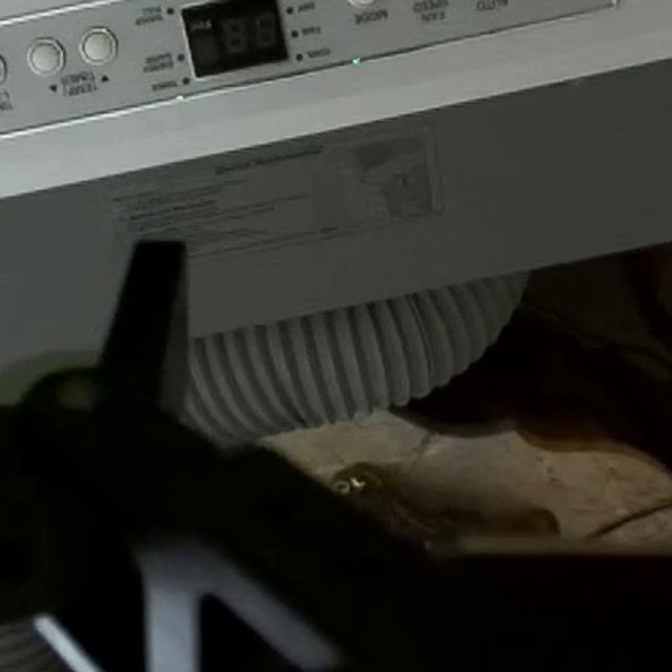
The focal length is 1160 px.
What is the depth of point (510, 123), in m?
0.521
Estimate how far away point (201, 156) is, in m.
0.497
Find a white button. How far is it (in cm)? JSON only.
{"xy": [97, 44], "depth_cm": 48.6}
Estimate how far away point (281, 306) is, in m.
0.585
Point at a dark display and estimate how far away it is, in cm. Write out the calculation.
Pixel: (237, 24)
Endpoints: (189, 43), (281, 25)
Span in pixels = sqrt((281 - 189)^2 + (43 - 25)^2) = 94 px
True span ≈ 4.0 cm
Depth = focal length * true span / span in pixels = 1160 * 4.0 / 94 = 49.4 cm
